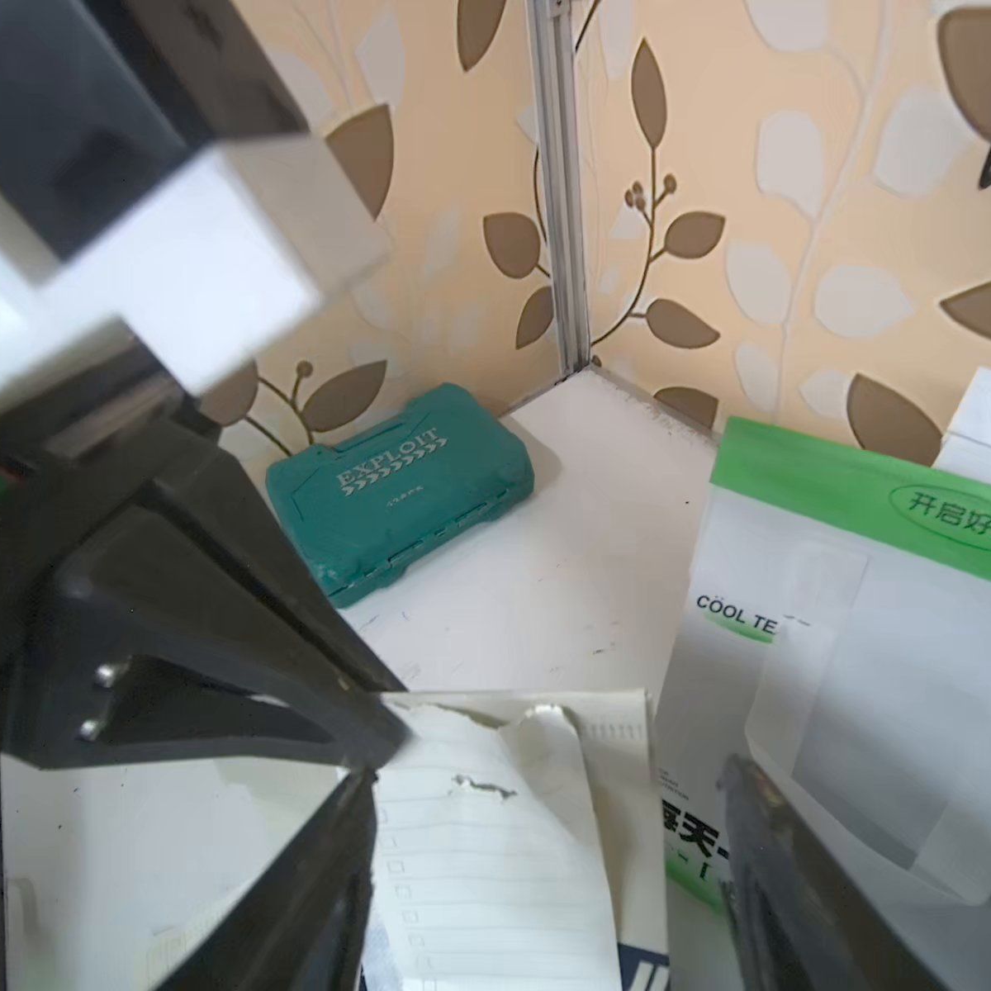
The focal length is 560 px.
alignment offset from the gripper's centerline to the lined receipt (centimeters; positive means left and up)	1.5, -10.8
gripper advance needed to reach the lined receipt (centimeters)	3.5
